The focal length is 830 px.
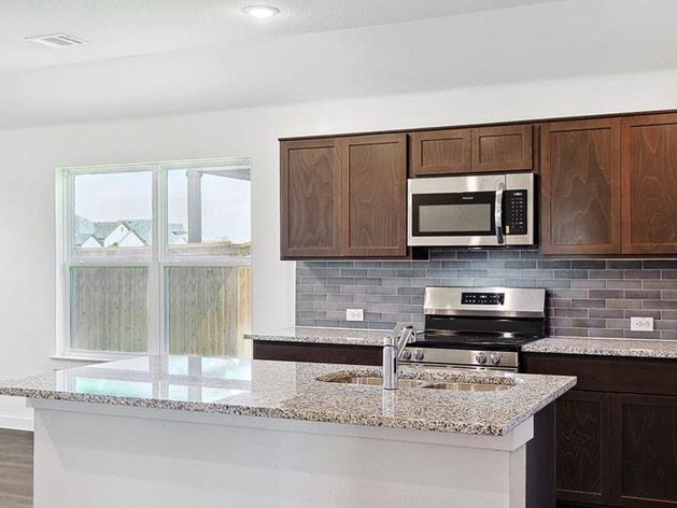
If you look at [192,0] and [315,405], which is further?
[192,0]

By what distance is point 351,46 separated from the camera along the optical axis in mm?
4935

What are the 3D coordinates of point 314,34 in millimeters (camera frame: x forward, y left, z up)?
(4917, 138, 1292)

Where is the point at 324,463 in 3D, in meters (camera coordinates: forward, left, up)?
(2.64, 0.04, -0.67)

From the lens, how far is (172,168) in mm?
6174

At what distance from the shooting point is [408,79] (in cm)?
510

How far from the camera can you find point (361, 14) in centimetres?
450

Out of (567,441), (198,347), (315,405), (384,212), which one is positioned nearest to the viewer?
(315,405)

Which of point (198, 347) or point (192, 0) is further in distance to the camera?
point (198, 347)

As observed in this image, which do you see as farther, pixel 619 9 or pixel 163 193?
pixel 163 193

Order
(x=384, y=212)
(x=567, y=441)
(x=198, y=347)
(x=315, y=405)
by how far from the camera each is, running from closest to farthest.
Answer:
(x=315, y=405) < (x=567, y=441) < (x=384, y=212) < (x=198, y=347)

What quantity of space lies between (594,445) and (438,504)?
6.38 feet

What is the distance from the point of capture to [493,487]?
2.38 metres

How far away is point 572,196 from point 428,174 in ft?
2.77

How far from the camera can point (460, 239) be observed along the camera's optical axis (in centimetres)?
475

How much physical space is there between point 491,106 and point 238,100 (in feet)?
5.84

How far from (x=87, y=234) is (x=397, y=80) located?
2.89 metres

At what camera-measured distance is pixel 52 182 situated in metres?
6.56

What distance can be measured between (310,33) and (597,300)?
2.29 metres

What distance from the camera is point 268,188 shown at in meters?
5.71

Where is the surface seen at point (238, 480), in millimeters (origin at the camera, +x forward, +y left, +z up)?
(2767, 333, -755)

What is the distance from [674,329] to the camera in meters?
4.54

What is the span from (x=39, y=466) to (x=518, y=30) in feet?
10.5
